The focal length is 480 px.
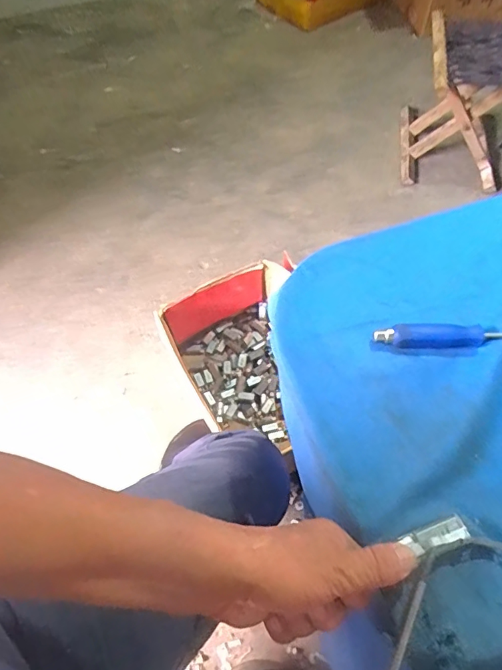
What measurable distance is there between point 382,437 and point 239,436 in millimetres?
254

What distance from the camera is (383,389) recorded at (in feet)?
1.28

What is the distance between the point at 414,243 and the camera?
0.45m

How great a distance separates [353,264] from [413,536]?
23.8 cm

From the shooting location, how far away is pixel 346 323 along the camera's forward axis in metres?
0.41

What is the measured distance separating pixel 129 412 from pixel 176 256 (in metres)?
0.43

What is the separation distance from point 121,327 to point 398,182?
0.88 meters

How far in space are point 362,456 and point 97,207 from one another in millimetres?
1201

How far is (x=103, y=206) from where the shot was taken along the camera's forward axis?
1346 millimetres

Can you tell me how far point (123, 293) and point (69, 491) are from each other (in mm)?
969

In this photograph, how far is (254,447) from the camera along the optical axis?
1.821ft

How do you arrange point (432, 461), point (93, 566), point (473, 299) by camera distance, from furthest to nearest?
point (473, 299) → point (432, 461) → point (93, 566)

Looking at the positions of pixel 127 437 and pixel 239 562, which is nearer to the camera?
pixel 239 562

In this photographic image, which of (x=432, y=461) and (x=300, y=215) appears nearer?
(x=432, y=461)

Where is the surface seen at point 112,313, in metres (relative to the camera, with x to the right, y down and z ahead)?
(-0.343, -0.054, 1.197)

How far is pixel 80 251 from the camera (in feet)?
4.13

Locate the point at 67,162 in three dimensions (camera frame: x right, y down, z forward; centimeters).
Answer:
(-54.5, -51.5, 144.1)

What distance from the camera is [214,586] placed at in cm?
27.1

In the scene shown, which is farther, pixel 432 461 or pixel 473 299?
pixel 473 299

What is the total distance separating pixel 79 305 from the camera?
3.916ft

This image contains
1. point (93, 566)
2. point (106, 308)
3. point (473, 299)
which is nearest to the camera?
point (93, 566)

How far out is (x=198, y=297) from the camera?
1.03 m

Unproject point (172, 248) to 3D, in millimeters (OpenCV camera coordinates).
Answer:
(-209, -232, 1285)
